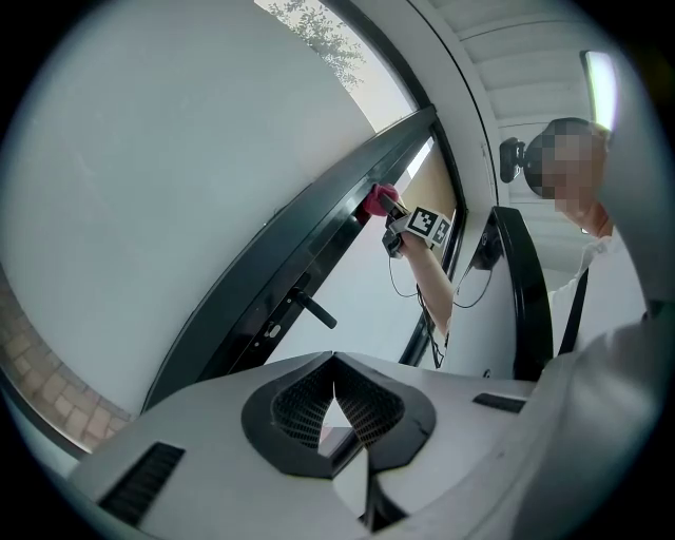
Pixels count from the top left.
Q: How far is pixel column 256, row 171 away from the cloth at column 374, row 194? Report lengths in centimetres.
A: Approx. 30.4 cm.
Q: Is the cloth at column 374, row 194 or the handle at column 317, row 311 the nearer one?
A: The handle.
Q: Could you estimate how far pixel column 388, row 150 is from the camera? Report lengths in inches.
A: Approx. 17.8 in.
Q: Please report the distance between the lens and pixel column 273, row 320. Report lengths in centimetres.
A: Approx. 30.0 cm.
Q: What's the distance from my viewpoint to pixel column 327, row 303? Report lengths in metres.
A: Approx. 0.451 m.
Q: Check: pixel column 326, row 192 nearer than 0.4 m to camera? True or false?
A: True.
